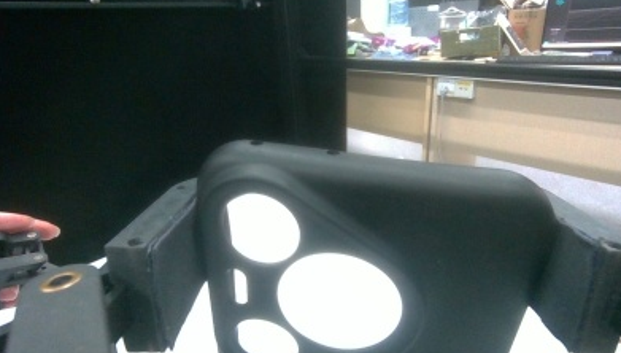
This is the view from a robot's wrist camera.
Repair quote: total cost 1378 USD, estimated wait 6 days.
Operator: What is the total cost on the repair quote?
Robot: 1378 USD
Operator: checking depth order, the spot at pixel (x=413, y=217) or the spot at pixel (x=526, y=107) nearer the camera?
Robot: The spot at pixel (x=413, y=217).
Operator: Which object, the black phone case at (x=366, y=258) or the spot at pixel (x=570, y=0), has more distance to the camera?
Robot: The spot at pixel (x=570, y=0).
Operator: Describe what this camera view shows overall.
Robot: A gripper is holding a dark phone case with several cutouts in front of a bright white surface. Behind it is a large dark panel on the left, and on the right there is a cluttered desk above tan panelling with a wall outlet. Part of someone's hand shows at the left edge.
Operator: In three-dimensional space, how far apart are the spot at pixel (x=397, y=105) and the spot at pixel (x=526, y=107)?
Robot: 59 cm.
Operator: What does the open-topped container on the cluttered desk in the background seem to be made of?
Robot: Possibly wood or cardboard
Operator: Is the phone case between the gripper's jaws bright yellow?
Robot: No, the phone case is black.
